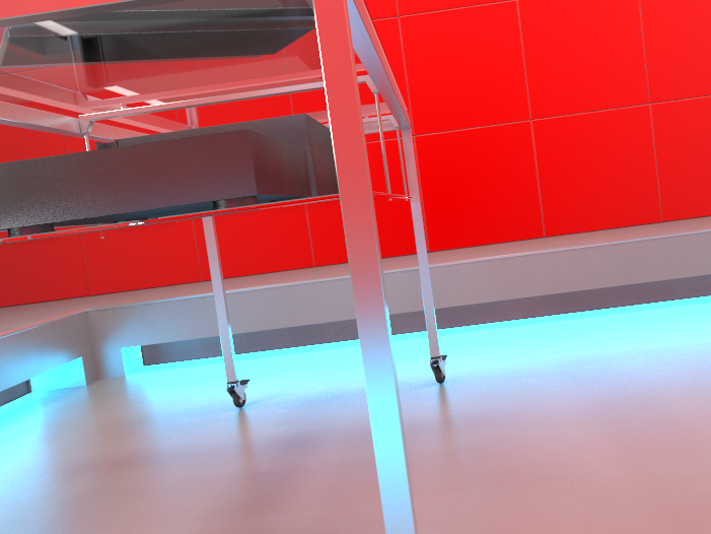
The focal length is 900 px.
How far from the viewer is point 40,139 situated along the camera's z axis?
399 centimetres

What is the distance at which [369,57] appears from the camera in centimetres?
113

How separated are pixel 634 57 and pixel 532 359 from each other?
1.84m

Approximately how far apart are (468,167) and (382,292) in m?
3.16

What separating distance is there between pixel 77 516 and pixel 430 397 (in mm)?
873

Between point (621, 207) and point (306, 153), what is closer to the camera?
point (306, 153)

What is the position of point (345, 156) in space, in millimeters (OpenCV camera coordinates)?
(-8, -88, 721)

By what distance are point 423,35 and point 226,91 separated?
244 cm

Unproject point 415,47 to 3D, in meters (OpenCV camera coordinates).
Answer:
(0.25, -0.92, 3.80)

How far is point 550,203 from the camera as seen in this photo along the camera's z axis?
3.79m

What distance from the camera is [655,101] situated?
12.2ft

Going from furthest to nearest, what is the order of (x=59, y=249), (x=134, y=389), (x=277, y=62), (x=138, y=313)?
(x=59, y=249) > (x=138, y=313) > (x=134, y=389) > (x=277, y=62)

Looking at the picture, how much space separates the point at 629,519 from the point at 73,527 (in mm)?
915

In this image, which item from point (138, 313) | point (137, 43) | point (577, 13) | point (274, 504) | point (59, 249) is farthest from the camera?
point (59, 249)

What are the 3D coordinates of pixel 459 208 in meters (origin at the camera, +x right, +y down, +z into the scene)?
(0.45, -0.25, 3.83)

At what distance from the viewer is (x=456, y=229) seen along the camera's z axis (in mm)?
3841

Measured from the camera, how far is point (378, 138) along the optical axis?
12.6 feet

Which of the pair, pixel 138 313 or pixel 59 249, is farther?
pixel 59 249

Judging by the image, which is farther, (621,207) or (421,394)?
(621,207)

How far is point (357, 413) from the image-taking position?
6.84 feet

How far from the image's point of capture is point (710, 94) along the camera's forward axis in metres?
3.70

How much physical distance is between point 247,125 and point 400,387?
1.00 meters

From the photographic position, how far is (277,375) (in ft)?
9.10
